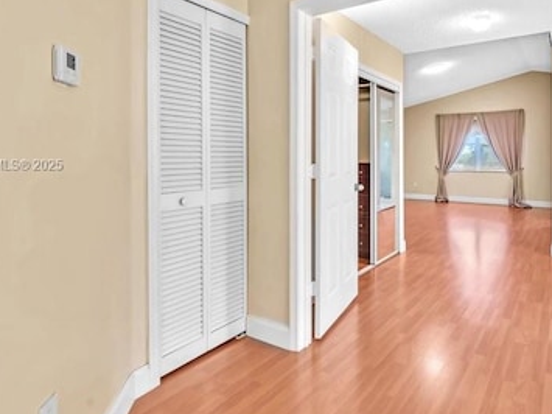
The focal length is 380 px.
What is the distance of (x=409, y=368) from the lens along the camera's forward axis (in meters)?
2.08

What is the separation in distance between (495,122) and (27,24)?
29.5 ft

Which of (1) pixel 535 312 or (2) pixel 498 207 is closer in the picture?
(1) pixel 535 312

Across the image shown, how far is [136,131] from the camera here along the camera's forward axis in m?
2.01

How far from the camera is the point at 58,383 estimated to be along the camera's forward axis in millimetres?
1510

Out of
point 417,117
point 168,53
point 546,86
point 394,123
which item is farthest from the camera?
point 417,117

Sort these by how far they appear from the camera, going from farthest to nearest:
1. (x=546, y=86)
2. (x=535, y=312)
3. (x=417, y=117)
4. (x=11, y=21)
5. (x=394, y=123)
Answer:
1. (x=417, y=117)
2. (x=546, y=86)
3. (x=394, y=123)
4. (x=535, y=312)
5. (x=11, y=21)

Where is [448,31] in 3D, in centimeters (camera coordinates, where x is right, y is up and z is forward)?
(180, 183, 351)

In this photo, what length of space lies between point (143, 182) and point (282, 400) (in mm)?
1239

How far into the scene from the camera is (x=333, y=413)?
1807 millimetres

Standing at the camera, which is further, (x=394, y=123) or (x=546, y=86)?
(x=546, y=86)

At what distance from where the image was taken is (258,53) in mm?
2411

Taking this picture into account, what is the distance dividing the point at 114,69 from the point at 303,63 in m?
0.97

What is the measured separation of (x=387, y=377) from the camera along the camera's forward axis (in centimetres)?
202

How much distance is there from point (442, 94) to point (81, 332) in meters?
8.51

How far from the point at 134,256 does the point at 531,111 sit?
863 centimetres

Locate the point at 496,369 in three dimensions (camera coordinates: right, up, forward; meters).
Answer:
(1.21, -0.88, 1.96)

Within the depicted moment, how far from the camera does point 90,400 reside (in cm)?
171

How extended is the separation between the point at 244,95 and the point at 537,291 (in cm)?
287

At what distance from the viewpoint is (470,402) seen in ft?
5.70

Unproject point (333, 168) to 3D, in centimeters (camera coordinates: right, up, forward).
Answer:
(41, 27, 256)

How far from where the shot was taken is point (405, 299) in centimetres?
304

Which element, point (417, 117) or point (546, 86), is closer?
point (546, 86)
